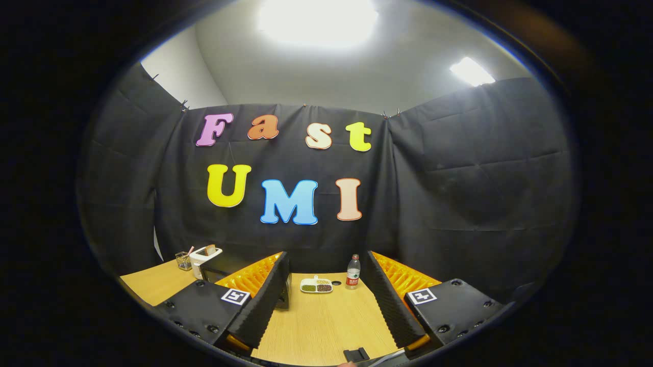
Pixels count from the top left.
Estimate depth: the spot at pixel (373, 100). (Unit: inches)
Around 91.4 in.
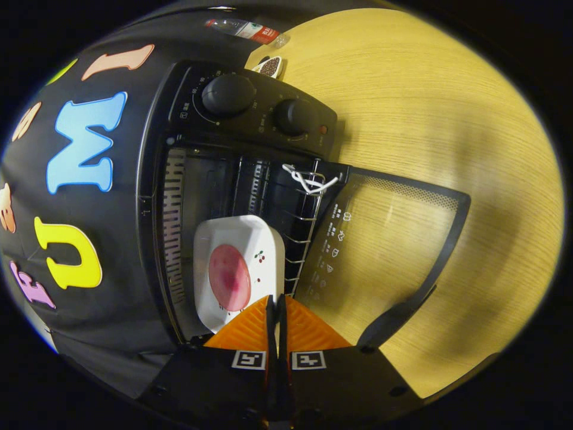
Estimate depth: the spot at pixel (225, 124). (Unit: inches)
Around 4.3 in.
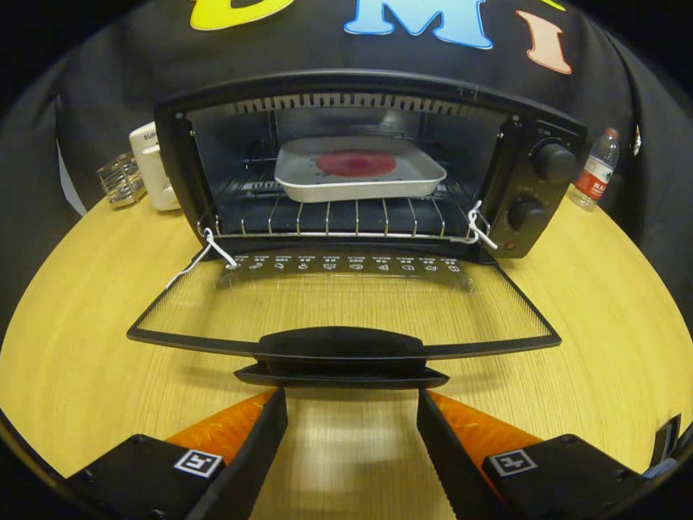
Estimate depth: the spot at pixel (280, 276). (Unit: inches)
Around 8.9 in.
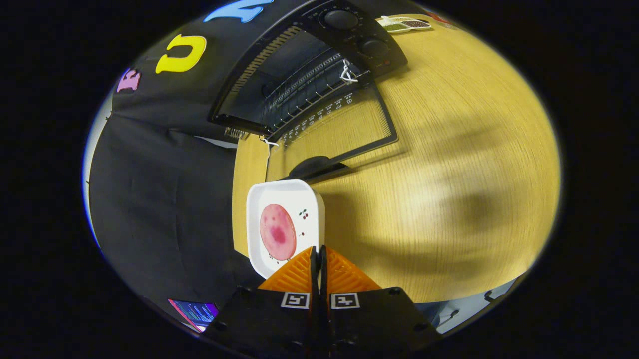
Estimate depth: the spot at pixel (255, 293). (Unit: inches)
Around 2.3 in.
